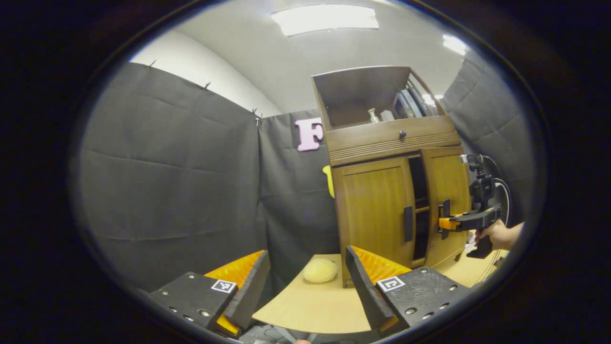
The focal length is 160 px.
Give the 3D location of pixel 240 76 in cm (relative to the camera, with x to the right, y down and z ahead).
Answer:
(-96.2, -164.6, 171.2)

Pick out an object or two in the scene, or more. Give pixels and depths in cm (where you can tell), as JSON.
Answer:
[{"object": "wooden shoe cabinet", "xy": [382, 138], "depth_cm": 51.9}, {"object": "light wooden table", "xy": [310, 305]}, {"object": "open top shelf", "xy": [367, 100], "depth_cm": 87.2}]

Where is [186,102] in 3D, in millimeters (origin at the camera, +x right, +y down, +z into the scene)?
(-790, -542, 684)

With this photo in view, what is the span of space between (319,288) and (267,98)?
290.3cm

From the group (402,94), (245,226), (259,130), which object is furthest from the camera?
(259,130)

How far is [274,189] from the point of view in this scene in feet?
3.84

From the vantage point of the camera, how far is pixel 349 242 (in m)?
0.50

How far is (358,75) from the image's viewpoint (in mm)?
691

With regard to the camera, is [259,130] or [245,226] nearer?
[245,226]

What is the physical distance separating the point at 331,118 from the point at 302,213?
81.7cm

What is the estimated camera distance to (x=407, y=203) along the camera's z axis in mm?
458

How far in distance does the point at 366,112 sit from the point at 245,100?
157.7 centimetres

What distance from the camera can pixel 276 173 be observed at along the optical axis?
1202 millimetres

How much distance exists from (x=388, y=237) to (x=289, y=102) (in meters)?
2.86

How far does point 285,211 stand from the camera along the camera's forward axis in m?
1.12

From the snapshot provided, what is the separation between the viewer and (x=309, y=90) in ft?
7.55

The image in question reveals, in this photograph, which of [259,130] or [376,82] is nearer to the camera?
[376,82]

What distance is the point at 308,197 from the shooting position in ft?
3.70
